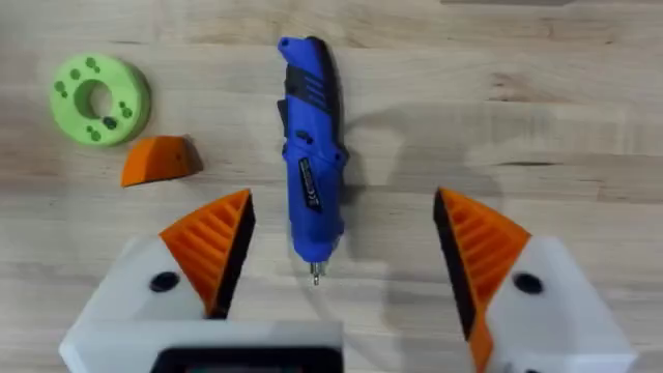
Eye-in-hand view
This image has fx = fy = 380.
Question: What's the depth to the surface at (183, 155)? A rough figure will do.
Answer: 0.36 meters

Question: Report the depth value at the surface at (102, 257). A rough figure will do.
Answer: 0.39 meters

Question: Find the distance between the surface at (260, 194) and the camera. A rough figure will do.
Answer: 0.38 meters

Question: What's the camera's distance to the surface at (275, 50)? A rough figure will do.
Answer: 0.37 meters

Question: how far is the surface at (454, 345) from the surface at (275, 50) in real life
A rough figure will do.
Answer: 0.34 meters

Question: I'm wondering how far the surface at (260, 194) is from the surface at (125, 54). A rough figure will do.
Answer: 0.19 meters

